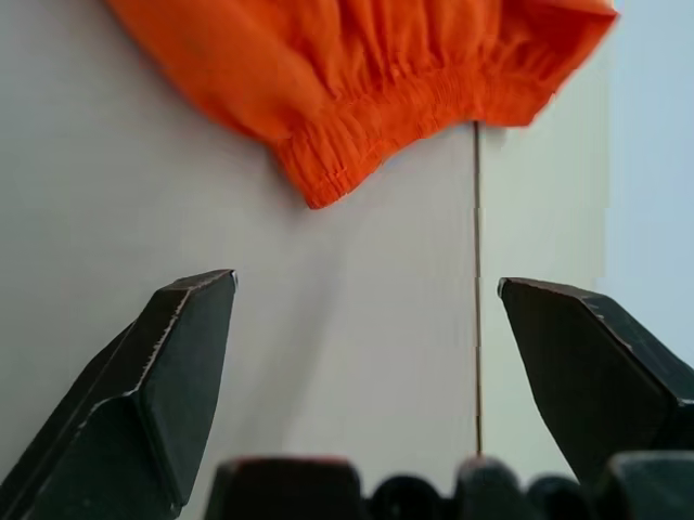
The camera sees the point at (219, 195) at a depth of 12.4 cm.
The camera depth at the point at (373, 80) is 16.3 cm.
Of the point at (528, 26) and the point at (629, 327), nearest the camera position is the point at (629, 327).
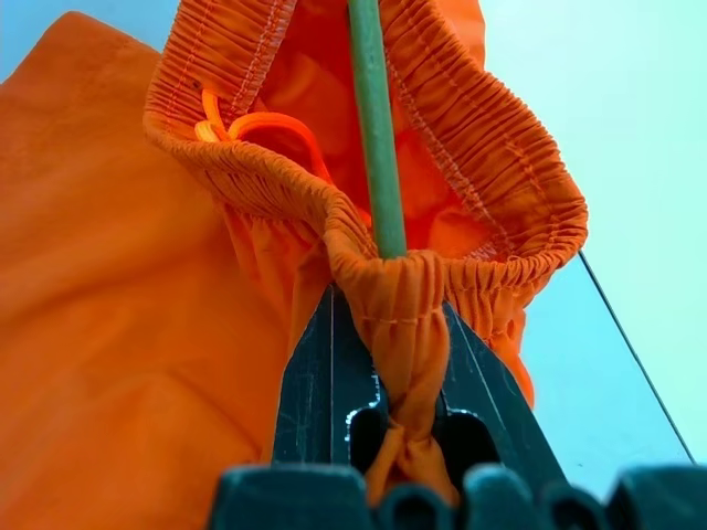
The camera sees the point at (306, 81) at a depth of 13.7 cm.
The camera depth at the point at (478, 251) is 12.4 cm.
Of the point at (200, 422) and the point at (302, 354), nearest the camera position is the point at (302, 354).
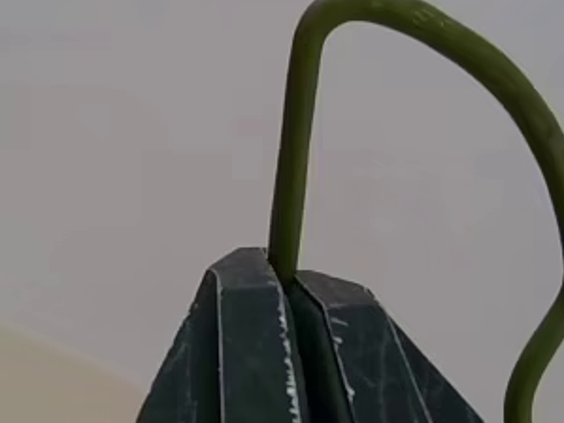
The camera sees the point at (427, 255) at a depth of 61.4 cm.
The camera depth at the point at (463, 274) is 61.5 cm.
Of the point at (289, 310) and the point at (70, 259), nearest the camera position is the point at (289, 310).
